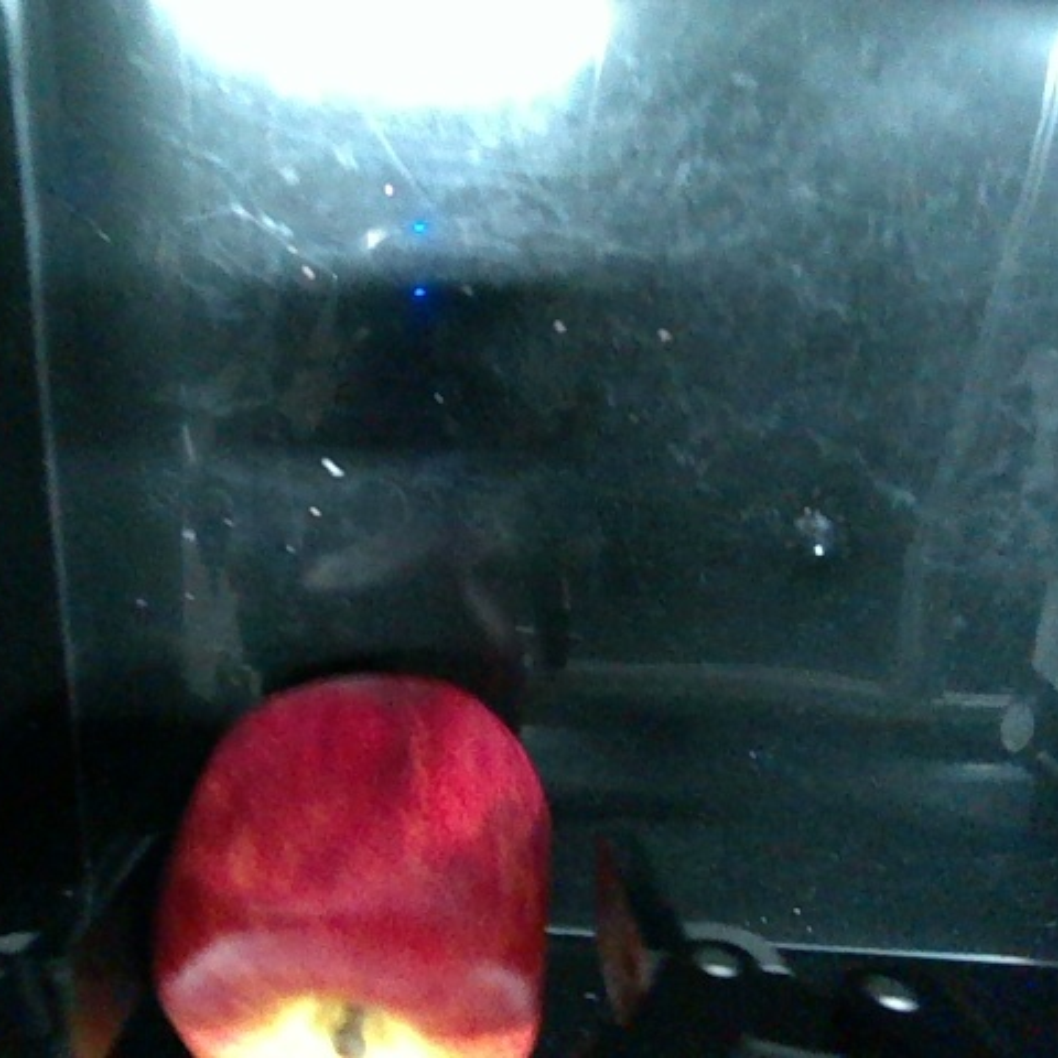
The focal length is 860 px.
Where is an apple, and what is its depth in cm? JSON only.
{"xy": [353, 871], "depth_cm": 12.6}
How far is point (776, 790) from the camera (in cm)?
18.7
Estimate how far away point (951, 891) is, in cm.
19.8
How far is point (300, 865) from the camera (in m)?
0.127
